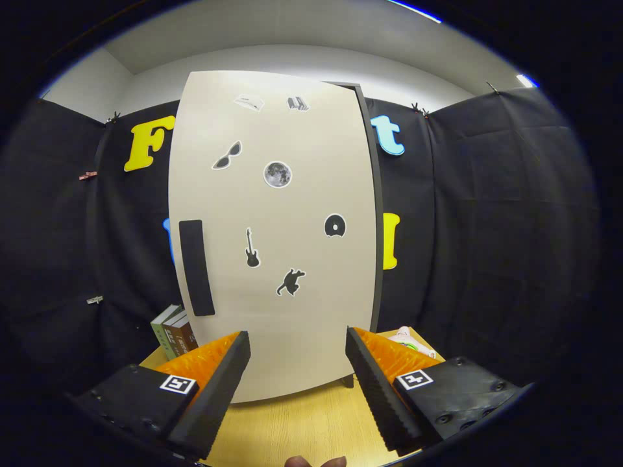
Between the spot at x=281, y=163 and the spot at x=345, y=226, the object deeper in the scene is the spot at x=345, y=226.
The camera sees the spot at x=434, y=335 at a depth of 35.8 inches.
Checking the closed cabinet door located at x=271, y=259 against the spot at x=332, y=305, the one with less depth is the closed cabinet door located at x=271, y=259.
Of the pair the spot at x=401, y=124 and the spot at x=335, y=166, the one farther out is the spot at x=401, y=124.
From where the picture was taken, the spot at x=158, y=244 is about 29.4 inches away.
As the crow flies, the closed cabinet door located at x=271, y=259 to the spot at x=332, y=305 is 6.1 inches.
